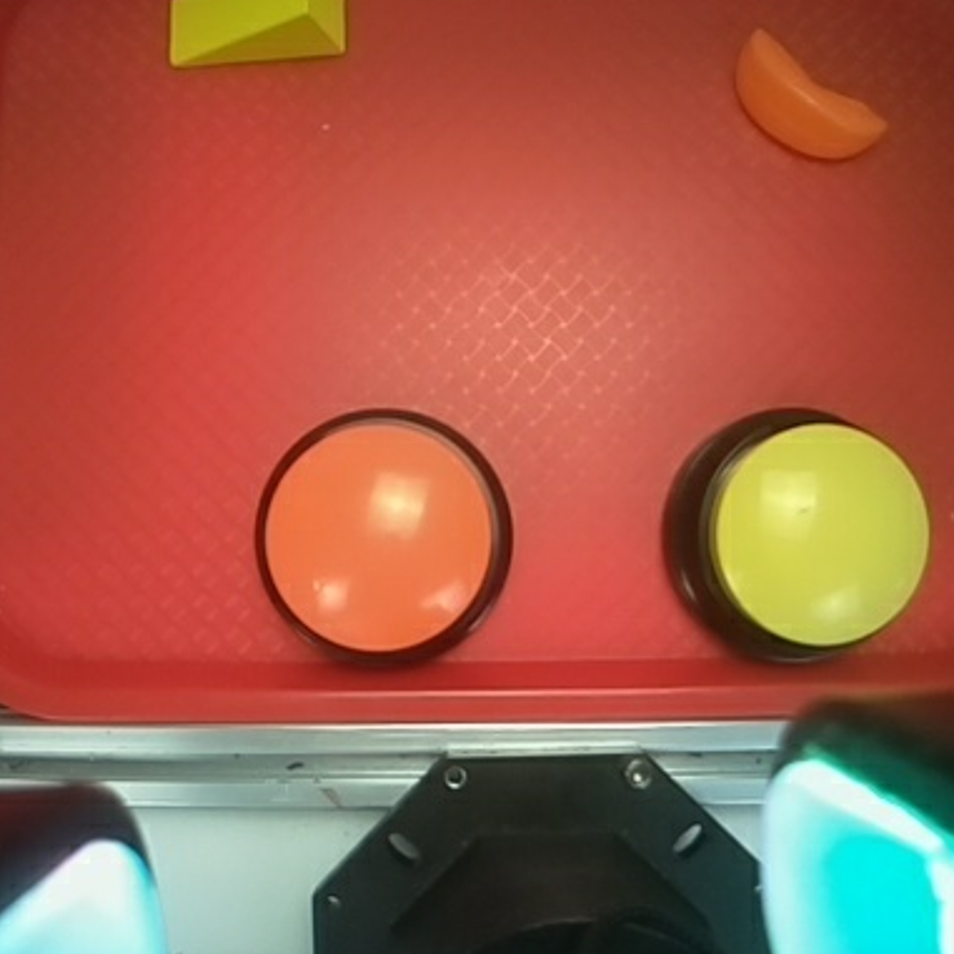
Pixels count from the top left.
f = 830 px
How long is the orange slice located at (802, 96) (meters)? I make the orange slice located at (802, 96) about 0.056 m.
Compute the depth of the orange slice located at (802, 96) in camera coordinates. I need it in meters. Roughly 0.284 m from the viewpoint.
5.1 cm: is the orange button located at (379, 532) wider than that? yes
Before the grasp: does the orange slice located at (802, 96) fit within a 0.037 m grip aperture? yes
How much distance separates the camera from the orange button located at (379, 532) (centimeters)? About 25.4 cm.
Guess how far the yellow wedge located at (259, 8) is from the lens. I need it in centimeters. Approximately 28.6 cm.
